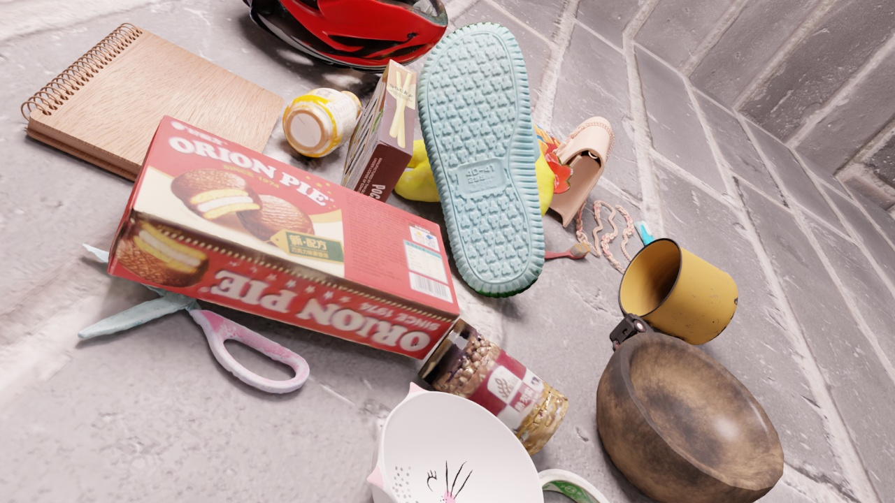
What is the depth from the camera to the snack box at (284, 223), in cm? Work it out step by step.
Edges: (133, 191), (457, 318)
True span parallel to the image plane ≈ 25.8 cm
Span in pixels = √((457 − 133)² + (318 − 191)²) = 348 px
Focal length ≈ 640 px
Distance = focal length × true span ÷ span in pixels = 640 × 25.8 ÷ 348 = 47.4 cm
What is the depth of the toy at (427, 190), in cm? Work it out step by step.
Edges: (405, 169), (557, 184)
True span parallel to the image plane ≈ 17.3 cm
Span in pixels = √((557 − 405)² + (184 − 169)²) = 153 px
Distance = focal length × true span ÷ span in pixels = 640 × 17.3 ÷ 153 = 72.4 cm
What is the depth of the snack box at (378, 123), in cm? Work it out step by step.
Edges: (414, 71), (361, 193)
True span parallel to the image plane ≈ 13.2 cm
Span in pixels = √((414 − 361)² + (193 − 71)²) = 133 px
Distance = focal length × true span ÷ span in pixels = 640 × 13.2 ÷ 133 = 63.5 cm
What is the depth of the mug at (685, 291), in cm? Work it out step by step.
Edges: (626, 266), (731, 319)
True span parallel to the image plane ≈ 13.7 cm
Span in pixels = √((731 − 626)² + (319 − 266)²) = 118 px
Distance = focal length × true span ÷ span in pixels = 640 × 13.7 ÷ 118 = 74.3 cm
